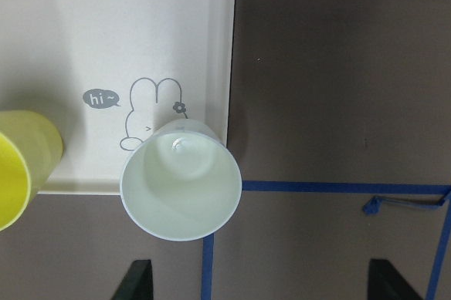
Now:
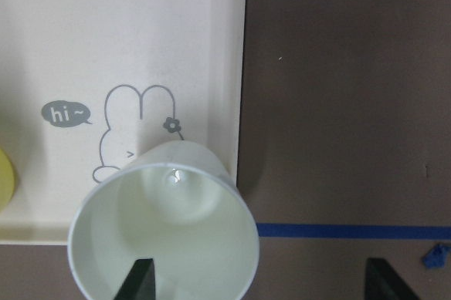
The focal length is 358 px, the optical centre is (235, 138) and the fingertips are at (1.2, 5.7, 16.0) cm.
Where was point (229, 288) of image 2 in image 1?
[220, 215]
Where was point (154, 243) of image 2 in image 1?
[169, 192]
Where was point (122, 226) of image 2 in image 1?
[148, 179]
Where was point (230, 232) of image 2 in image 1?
[222, 182]
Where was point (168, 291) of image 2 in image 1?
[180, 220]
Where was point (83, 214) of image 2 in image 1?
[126, 172]
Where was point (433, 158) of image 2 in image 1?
[370, 134]
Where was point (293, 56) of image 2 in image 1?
[267, 58]
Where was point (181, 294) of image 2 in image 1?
[188, 221]
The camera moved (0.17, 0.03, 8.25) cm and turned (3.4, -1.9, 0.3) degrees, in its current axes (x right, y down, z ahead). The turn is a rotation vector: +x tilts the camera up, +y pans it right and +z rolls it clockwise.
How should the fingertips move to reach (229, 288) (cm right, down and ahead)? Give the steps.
In image 1: (220, 215)
Lens distortion: small
Corrected for the turn = (220, 215) rotated by (-3.4, 1.9, -0.3) degrees = (232, 238)
Parallax in y = 238 − 288 = -50 px
Pixels from centre = 238 − 138 = 100 px
Depth = (focal length × move down − pixels from centre × move ahead) ÷ parallax = (358 × 0.03 − 100 × 8.25) ÷ (-50) = (10.74 − 825) ÷ (-50) = -814.26 ÷ (-50) = 16.3 cm
Right of the camera = (x − centre x) × depth ÷ focal length = (229 − 235) × 16.3 ÷ 358 = -0.3 cm
Down from the camera = (y − centre y) × depth ÷ focal length = (288 − 138) × 16.3 ÷ 358 = 6.8 cm
Offset = (right, down, depth) − fingertips = (-0.3, 6.8, 16.3) − (1.2, 5.7, 16.0) = (-1.5, 1.1, 0.3) cm
Would the fingertips close on that exact spot? maybe
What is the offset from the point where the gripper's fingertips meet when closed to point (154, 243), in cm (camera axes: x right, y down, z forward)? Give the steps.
In image 1: (169, 192)
Lens distortion: small
Corrected for the turn = (169, 192) rotated by (-3.4, 1.9, -0.3) degrees = (181, 214)
Parallax in y = 214 − 243 = -29 px
Pixels from centre = 214 − 138 = 76 px
Depth = (focal length × move down − pixels from centre × move ahead) ÷ parallax = (358 × 0.03 − 76 × 8.25) ÷ (-29) = (10.74 − 627) ÷ (-29) = -616.26 ÷ (-29) = 21.3 cm
Right of the camera = (x − centre x) × depth ÷ focal length = (154 − 235) × 21.3 ÷ 358 = -4.8 cm
Down from the camera = (y − centre y) × depth ÷ focal length = (243 − 138) × 21.3 ÷ 358 = 6.2 cm
Offset = (right, down, depth) − fingertips = (-4.8, 6.2, 21.3) − (1.2, 5.7, 16.0) = (-6.0, 0.5, 5.3) cm
Would the fingertips close on that exact spot? no
